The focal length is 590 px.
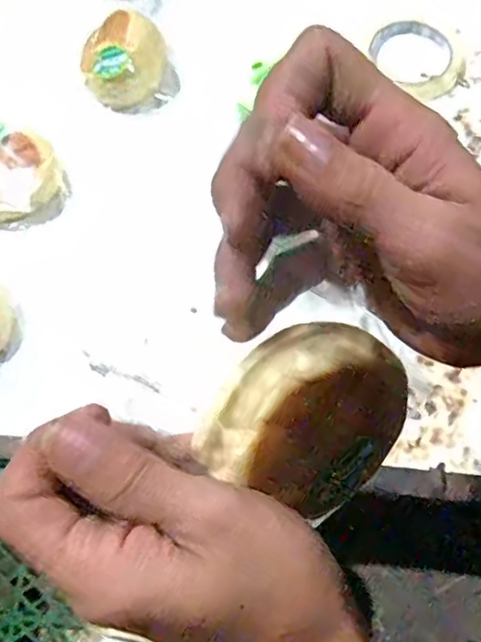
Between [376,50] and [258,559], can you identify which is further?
[376,50]

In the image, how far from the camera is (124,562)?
17.4cm

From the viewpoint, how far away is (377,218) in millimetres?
179

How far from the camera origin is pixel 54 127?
62.5cm

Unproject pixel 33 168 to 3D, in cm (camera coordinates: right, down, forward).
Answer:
(-17.8, -12.9, 56.7)

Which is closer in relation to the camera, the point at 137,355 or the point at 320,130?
the point at 320,130

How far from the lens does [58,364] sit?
517mm

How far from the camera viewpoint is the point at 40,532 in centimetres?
17.6

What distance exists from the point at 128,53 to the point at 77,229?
16.8cm

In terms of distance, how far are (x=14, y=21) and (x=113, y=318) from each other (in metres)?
0.358

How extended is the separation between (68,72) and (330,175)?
54.6 centimetres

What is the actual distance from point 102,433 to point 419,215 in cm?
11.8

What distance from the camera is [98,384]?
0.504 metres

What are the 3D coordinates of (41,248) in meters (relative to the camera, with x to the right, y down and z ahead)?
(-0.176, -0.061, 0.569)

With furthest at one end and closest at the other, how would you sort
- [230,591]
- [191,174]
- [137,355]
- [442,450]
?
1. [191,174]
2. [137,355]
3. [442,450]
4. [230,591]

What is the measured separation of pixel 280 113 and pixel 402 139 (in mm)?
39

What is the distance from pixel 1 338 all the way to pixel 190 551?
39.9 cm

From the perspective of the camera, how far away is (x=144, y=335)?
20.34 inches

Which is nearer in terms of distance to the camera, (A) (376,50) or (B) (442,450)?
(B) (442,450)

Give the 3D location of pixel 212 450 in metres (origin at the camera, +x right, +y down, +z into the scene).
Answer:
(-0.010, 0.049, 0.218)

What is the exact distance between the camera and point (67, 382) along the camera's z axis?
0.508 meters

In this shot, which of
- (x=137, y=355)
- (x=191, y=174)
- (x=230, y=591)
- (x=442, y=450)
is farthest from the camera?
(x=191, y=174)

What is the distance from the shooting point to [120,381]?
50.4 centimetres
